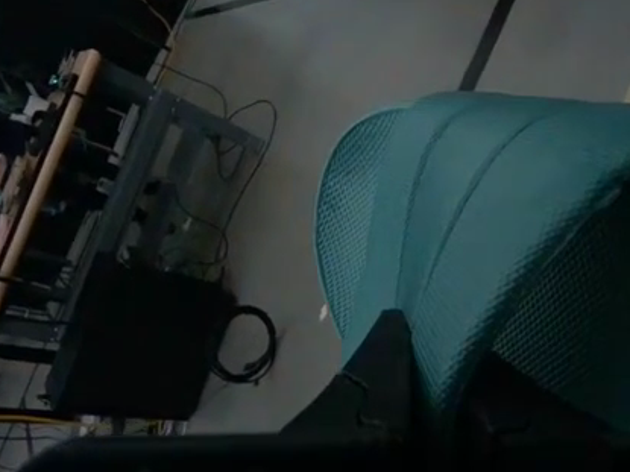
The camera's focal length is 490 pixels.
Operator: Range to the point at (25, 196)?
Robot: 208.3 centimetres.
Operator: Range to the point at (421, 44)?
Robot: 175.9 centimetres.
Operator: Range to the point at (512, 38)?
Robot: 145.7 centimetres.
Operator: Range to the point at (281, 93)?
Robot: 243.7 centimetres.
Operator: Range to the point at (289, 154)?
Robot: 220.7 centimetres.
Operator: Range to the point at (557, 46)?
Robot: 131.9 centimetres.
